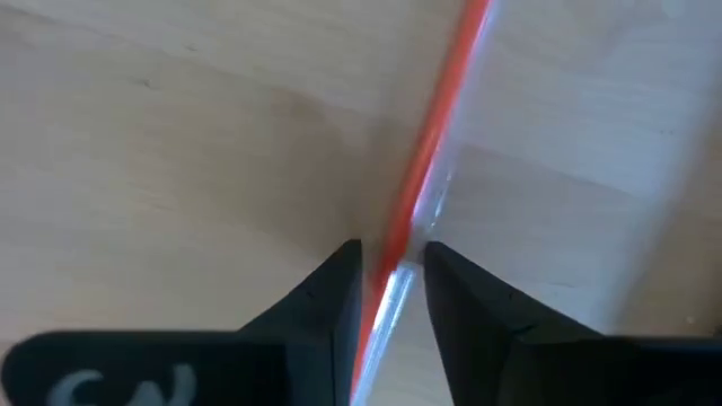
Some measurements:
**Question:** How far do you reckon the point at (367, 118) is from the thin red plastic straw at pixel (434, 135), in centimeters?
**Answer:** 2.0 centimeters

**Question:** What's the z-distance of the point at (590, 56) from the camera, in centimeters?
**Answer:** 10.4 centimeters

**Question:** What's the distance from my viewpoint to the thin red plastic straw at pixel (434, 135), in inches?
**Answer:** 4.1 inches

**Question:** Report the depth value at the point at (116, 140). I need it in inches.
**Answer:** 3.9 inches

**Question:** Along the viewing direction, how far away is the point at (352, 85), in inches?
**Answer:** 4.0 inches

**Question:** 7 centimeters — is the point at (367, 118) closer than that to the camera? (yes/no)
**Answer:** no

